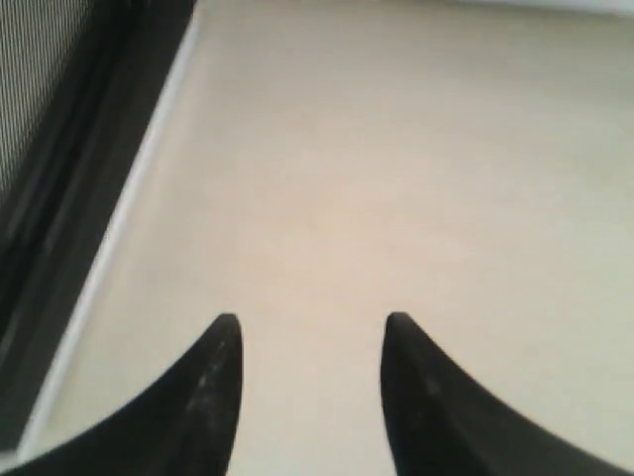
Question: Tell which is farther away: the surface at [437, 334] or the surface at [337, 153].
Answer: The surface at [337, 153]

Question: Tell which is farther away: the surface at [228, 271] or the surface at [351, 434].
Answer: The surface at [228, 271]

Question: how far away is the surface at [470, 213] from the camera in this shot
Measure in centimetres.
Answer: Around 26.4 centimetres

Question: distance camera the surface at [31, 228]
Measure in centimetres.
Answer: Around 28.0 centimetres

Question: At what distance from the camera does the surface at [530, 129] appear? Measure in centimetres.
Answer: Around 26.7 centimetres

